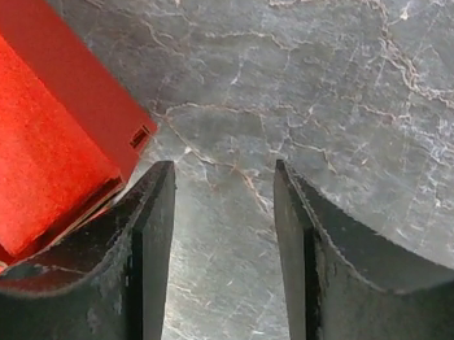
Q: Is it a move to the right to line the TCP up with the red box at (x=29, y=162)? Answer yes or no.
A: no
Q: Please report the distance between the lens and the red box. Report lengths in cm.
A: 9.6 cm
